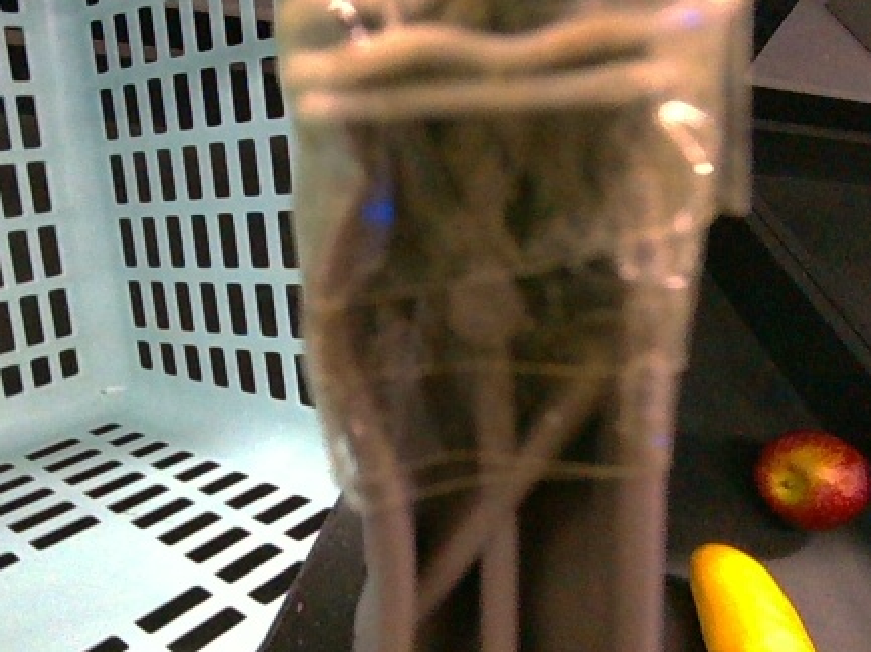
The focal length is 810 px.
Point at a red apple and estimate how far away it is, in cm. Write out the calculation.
Position in the image: (809, 477)
Edges: (813, 431), (813, 530)
Size in the image = 530 − 431 = 99 px
Actual size ≈ 8.5 cm
Depth = focal length × actual size ÷ size in the image = 810 × 8.5 ÷ 99 = 69.5 cm
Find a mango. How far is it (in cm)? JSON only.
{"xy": [759, 636], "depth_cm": 49.7}
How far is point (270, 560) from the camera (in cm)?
26.6
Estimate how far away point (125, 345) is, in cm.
36.7
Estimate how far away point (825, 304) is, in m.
0.814
